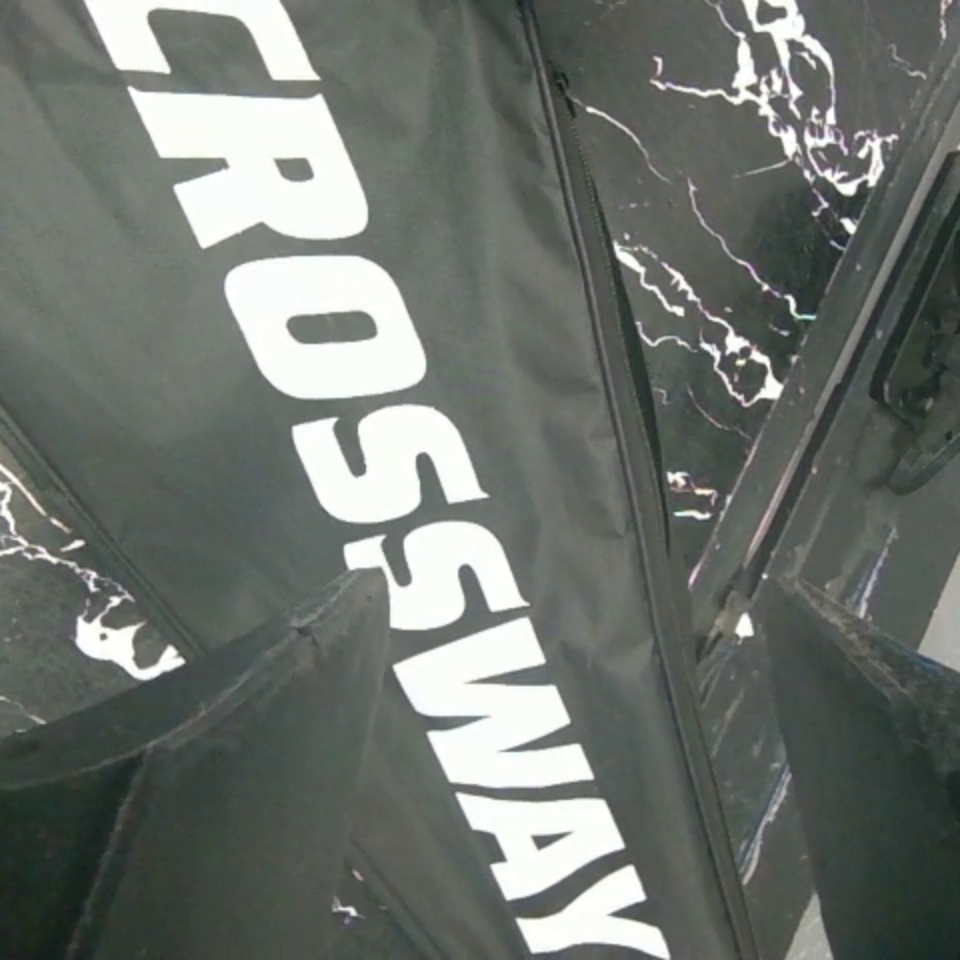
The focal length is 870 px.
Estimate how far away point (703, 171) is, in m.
0.344
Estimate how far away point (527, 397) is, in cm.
31.5
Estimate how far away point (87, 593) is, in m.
0.251
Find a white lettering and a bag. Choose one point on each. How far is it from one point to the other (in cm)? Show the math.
White lettering: at (287, 289), depth: about 25.9 cm
Bag: at (217, 219), depth: about 24.9 cm
Offset across the image: about 2.5 cm
Depth offset = 25.9 - 24.9 = 1.0 cm
Straight-line distance = sqrt(offset across the image^2 + depth offset^2) = sqrt(2.5^2 + 1.0^2) = 2.7 cm
